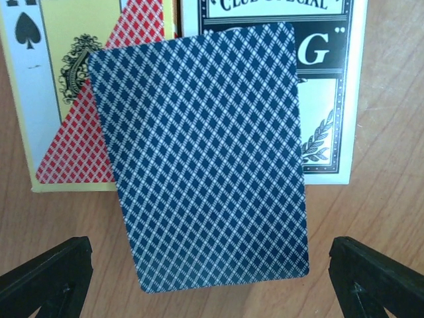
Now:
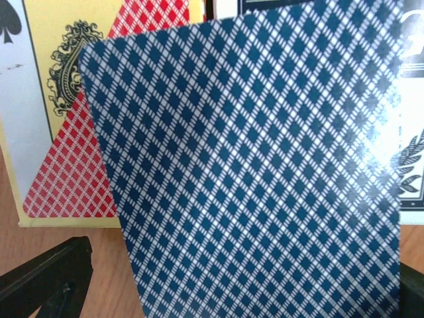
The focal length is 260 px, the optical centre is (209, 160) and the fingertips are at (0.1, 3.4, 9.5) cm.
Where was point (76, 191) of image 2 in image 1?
[78, 162]
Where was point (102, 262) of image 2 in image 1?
[96, 226]
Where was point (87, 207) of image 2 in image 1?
[86, 175]
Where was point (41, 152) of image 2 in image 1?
[52, 131]
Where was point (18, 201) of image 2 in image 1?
[32, 171]
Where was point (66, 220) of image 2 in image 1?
[70, 186]
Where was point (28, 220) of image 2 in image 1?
[40, 186]
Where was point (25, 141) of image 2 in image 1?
[40, 122]
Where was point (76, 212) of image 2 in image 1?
[78, 179]
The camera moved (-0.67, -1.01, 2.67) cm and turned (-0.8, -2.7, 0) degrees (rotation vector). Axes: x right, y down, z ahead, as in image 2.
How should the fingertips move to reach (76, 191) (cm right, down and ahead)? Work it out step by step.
In image 1: (78, 162)
Lens distortion: small
Corrected for the turn = (78, 162) rotated by (0.8, 2.7, 0) degrees = (93, 158)
Shift in y = 158 − 191 = -33 px
Pixels from centre = 158 − 160 = -2 px
Depth = (focal length × move down − pixels from centre × move ahead) / shift = (260 × (-1.01) − (-2) × 2.67) / (-33) = (-262.6 − (-5.34)) / (-33) = -257.26 / (-33) = 7.8 cm
Right of the camera = (x − centre x) × depth / focal length = (76 − 209) × 7.8 / 260 = -4.0 cm
Down from the camera = (y − centre y) × depth / focal length = (191 − 160) × 7.8 / 260 = 0.9 cm
From the fingertips = (right, down, depth) − fingertips = (-4.0, 0.9, 7.8) − (0.1, 3.4, 9.5) = (-4.1, -2.5, -1.7) cm
If I closed now, would that point be between the fingertips? no
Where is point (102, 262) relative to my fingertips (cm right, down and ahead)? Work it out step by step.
In image 1: (96, 226)
Lens distortion: small
Corrected for the turn = (96, 226) rotated by (0.8, 2.7, 0) degrees = (111, 221)
Shift in y = 221 − 262 = -41 px
Pixels from centre = 221 − 160 = 61 px
Depth = (focal length × move down − pixels from centre × move ahead) / shift = (260 × (-1.01) − 61 × 2.67) / (-41) = (-262.6 − 162.87) / (-41) = -425.47 / (-41) = 10.4 cm
Right of the camera = (x − centre x) × depth / focal length = (102 − 209) × 10.4 / 260 = -4.3 cm
Down from the camera = (y − centre y) × depth / focal length = (262 − 160) × 10.4 / 260 = 4.1 cm
From the fingertips = (right, down, depth) − fingertips = (-4.3, 4.1, 10.4) − (0.1, 3.4, 9.5) = (-4.4, 0.7, 0.9) cm
If I closed now, would that point be between the fingertips? maybe
